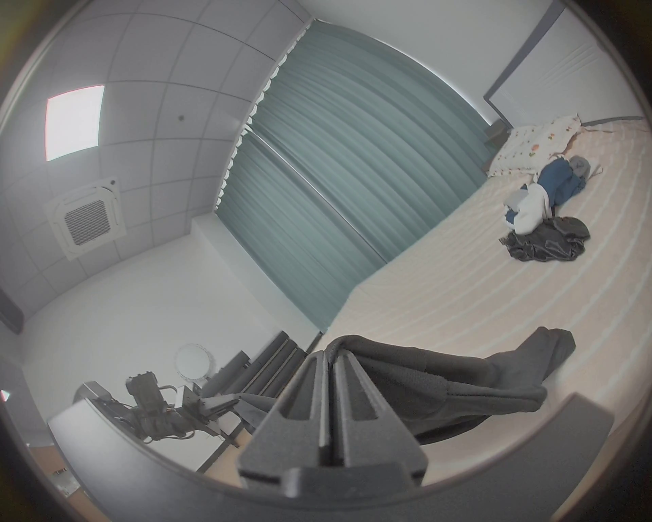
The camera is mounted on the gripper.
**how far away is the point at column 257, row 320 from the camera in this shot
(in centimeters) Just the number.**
263.0

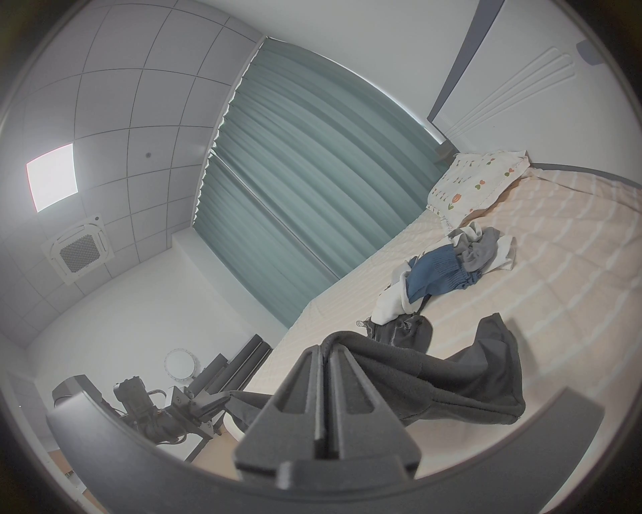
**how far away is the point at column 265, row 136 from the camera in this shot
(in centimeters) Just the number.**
165.1

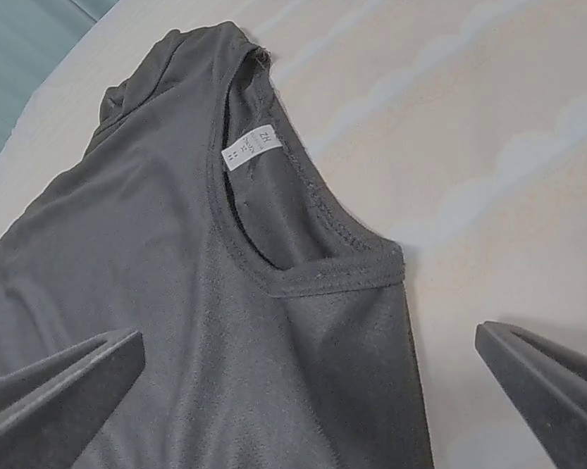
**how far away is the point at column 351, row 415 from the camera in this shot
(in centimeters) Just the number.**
11.4

